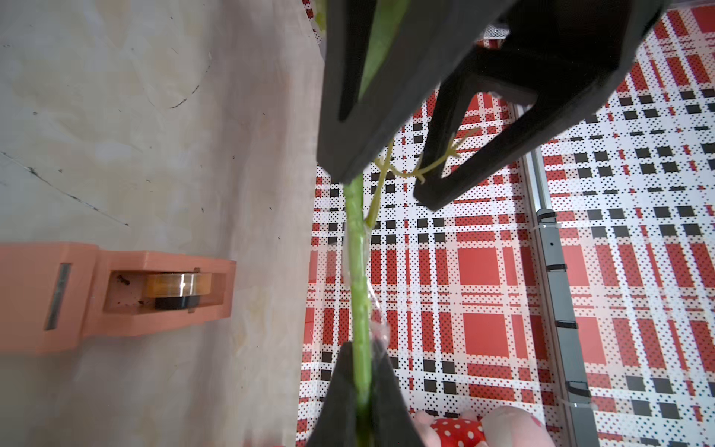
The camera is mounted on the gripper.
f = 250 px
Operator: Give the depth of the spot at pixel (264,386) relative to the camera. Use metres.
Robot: approx. 0.351 m
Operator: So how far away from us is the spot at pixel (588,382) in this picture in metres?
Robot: approx. 0.400 m
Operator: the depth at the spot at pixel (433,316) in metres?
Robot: approx. 0.485 m
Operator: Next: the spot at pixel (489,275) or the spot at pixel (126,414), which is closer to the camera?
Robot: the spot at pixel (126,414)
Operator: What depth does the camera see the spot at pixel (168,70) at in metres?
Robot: approx. 0.224 m
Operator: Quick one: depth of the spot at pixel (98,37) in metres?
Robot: approx. 0.173 m
